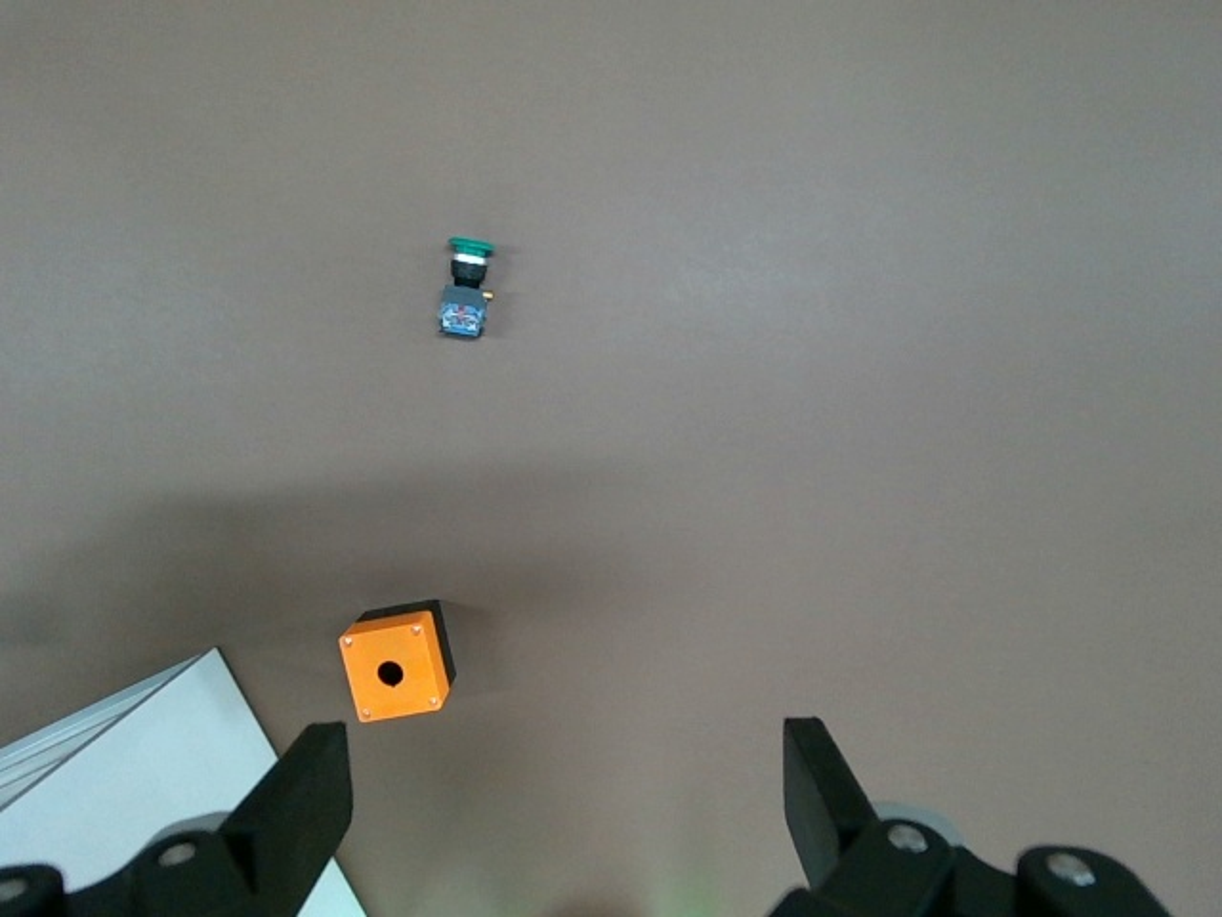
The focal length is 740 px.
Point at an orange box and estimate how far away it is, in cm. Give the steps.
Position in the image: (396, 648)
Opposite edges: (347, 674), (450, 650)
Span in the image = √((450 − 347)² + (674 − 650)²) = 106 px
Real span ≈ 8.7 cm
Distance = focal length × real span / span in the image = 740 × 8.7 / 106 = 60.7 cm
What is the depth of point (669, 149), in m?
0.619
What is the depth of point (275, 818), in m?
0.117
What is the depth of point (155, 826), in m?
0.520
